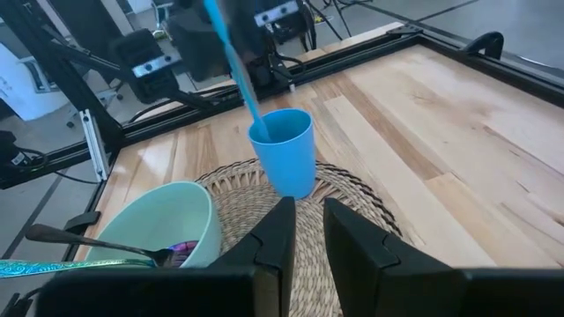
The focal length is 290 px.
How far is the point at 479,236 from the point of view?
28.7 cm

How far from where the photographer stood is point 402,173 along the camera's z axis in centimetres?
38.0

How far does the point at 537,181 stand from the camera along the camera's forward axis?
1.040 feet

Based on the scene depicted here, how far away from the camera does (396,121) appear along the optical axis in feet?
1.543

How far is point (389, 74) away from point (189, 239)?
0.504 metres

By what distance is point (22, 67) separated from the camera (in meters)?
3.372

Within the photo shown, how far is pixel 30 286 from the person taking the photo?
0.395 meters

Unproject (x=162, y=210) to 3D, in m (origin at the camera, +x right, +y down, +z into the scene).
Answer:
(-0.153, 0.063, 0.355)

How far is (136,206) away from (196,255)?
14.0 centimetres

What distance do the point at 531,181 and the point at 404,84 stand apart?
0.293m

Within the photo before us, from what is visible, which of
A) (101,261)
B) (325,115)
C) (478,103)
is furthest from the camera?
(325,115)

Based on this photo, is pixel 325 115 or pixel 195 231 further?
pixel 325 115

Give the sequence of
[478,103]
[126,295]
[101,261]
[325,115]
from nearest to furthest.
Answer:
[126,295], [101,261], [478,103], [325,115]

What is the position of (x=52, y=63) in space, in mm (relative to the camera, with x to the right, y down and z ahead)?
(-451, -185, 548)

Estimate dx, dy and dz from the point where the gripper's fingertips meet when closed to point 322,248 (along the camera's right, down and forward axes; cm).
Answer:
(3.0, 8.0, 20.4)

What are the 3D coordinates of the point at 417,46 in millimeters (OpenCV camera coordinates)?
(314, -269, 674)

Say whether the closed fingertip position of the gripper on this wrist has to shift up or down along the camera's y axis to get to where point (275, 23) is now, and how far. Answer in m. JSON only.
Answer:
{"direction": "up", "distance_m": 0.152}

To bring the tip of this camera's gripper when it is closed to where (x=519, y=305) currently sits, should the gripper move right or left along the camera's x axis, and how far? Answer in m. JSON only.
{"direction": "right", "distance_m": 0.020}

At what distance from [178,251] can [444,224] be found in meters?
0.293

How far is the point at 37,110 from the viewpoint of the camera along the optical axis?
3654mm

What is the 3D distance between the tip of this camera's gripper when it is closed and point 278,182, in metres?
0.255

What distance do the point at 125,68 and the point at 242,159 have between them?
265 millimetres

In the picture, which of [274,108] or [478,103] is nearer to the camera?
[478,103]

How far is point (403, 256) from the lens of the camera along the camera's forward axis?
63 mm

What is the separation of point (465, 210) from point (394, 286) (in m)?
0.318

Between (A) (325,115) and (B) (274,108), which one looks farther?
(B) (274,108)

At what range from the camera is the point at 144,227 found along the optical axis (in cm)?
34.7
